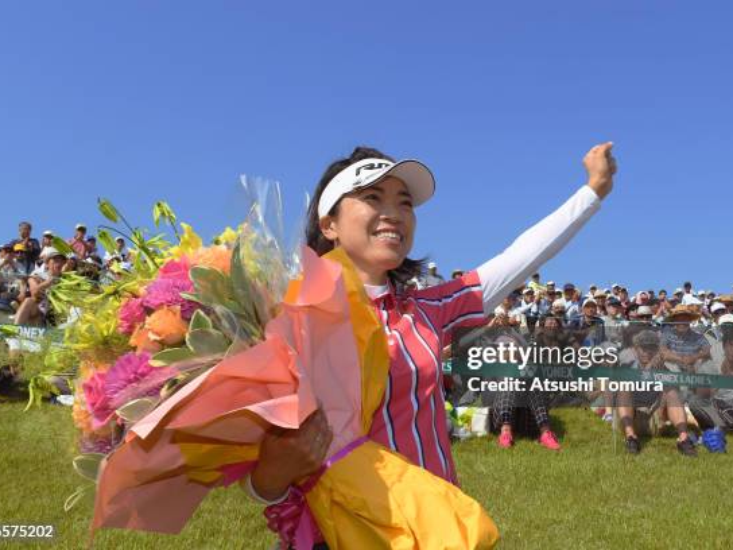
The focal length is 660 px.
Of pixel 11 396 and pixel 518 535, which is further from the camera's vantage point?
pixel 11 396

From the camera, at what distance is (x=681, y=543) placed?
5.15 metres

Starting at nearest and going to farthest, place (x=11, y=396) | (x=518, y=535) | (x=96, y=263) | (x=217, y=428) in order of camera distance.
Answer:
(x=217, y=428) < (x=96, y=263) < (x=518, y=535) < (x=11, y=396)

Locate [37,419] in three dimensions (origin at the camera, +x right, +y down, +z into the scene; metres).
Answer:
(-1.07, 0.47, 2.16)

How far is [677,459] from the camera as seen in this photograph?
858 cm

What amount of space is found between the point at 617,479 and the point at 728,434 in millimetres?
4165

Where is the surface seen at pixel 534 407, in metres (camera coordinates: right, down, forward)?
(2.43, 1.92, 9.56)

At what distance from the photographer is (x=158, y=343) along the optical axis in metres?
1.73

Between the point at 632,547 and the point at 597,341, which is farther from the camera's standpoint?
the point at 597,341

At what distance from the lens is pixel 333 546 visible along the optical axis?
170 centimetres

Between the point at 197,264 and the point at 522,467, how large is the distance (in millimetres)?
6730

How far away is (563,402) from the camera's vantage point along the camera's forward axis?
10.1 m

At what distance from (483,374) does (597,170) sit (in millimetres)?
7741

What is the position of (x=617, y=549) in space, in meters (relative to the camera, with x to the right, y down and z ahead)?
(1.93, 2.10, 5.06)

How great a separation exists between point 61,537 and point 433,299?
3.70 meters

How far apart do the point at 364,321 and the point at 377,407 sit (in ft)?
1.09

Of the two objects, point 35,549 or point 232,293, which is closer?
point 232,293

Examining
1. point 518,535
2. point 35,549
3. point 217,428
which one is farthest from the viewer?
point 518,535

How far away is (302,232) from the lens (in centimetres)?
180

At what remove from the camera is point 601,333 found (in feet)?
32.8

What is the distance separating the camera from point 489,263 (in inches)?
96.5

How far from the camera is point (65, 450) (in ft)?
6.80

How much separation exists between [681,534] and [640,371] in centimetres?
469
